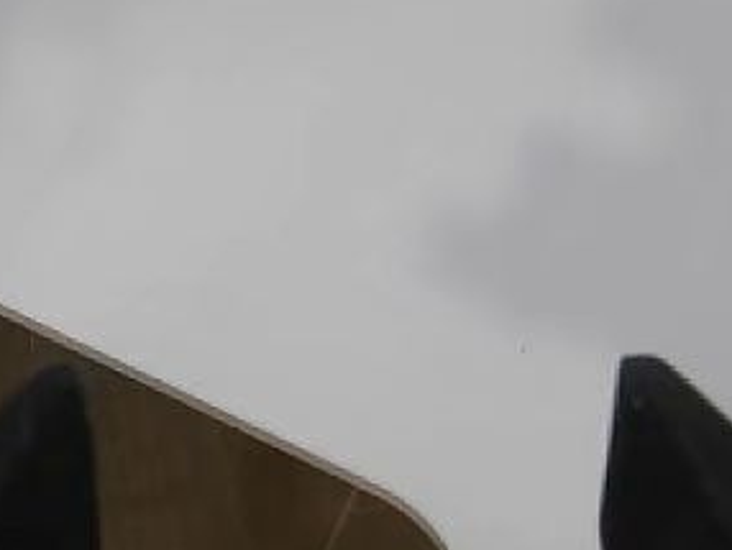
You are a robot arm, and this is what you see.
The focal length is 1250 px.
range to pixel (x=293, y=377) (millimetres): 450
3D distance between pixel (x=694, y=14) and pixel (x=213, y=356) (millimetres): 241
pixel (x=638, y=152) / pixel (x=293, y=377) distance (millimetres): 160
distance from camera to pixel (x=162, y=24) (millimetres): 506
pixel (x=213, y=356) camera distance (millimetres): 453
